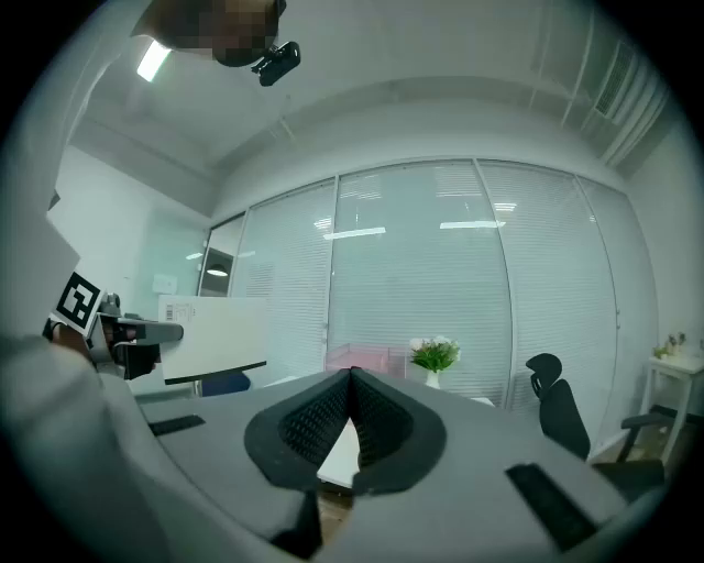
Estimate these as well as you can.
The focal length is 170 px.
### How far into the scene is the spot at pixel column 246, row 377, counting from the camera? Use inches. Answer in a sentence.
In this image, the depth of the spot at pixel column 246, row 377 is roughly 42.5in.

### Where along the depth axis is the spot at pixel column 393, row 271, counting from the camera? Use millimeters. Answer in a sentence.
The z-distance from the camera to the spot at pixel column 393, row 271 is 977mm.

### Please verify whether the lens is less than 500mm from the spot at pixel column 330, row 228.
No.

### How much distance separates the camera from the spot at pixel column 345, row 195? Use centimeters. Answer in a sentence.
In this image, the depth of the spot at pixel column 345, row 195 is roughly 122.9cm.

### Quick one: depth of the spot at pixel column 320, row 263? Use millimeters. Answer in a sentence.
Seen from the camera, the spot at pixel column 320, row 263 lies at a depth of 1149mm.

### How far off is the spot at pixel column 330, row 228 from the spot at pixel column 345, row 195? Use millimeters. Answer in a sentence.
The real-world distance between the spot at pixel column 345, row 195 and the spot at pixel column 330, row 228 is approximately 312mm.

